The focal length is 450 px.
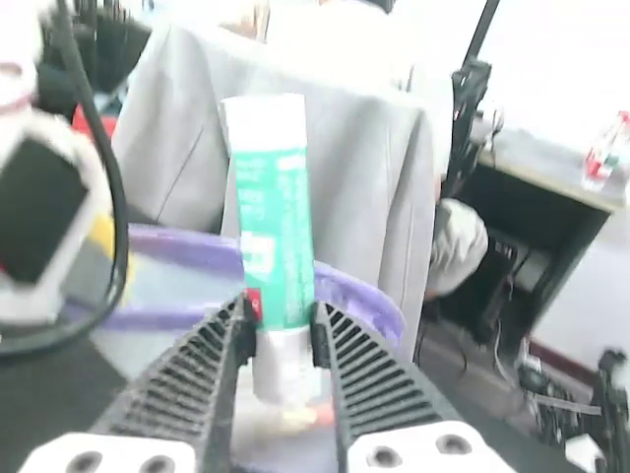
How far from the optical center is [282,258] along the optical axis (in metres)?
0.124

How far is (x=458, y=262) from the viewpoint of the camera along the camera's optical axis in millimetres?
1126

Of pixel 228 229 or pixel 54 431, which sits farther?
pixel 228 229

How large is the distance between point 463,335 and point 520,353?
20.4 cm

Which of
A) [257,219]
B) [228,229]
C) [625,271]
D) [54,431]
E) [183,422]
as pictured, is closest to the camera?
[183,422]

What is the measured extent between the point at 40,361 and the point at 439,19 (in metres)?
1.695

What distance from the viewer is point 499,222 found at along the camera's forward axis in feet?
5.465

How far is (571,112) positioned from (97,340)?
1.733 m

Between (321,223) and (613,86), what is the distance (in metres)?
1.455

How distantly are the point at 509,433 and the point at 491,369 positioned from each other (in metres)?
1.314

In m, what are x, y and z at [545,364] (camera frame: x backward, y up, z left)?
(-1.678, -0.493, -0.888)

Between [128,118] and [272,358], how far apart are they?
1.856 feet

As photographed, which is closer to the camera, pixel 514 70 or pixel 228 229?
pixel 228 229

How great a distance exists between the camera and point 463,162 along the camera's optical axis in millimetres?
1294

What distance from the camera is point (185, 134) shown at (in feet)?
1.957

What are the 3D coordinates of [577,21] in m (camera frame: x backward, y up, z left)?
(-1.523, 0.724, -0.918)

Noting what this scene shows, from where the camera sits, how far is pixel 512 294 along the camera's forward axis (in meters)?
1.712

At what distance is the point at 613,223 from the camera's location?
144.9 centimetres

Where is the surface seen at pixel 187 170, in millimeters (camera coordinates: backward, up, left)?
(-603, 84, 165)

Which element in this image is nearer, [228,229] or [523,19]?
[228,229]

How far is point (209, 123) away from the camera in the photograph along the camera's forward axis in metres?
0.591

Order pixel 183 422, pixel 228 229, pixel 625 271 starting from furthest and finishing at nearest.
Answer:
pixel 625 271 → pixel 228 229 → pixel 183 422

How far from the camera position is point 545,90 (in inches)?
64.46
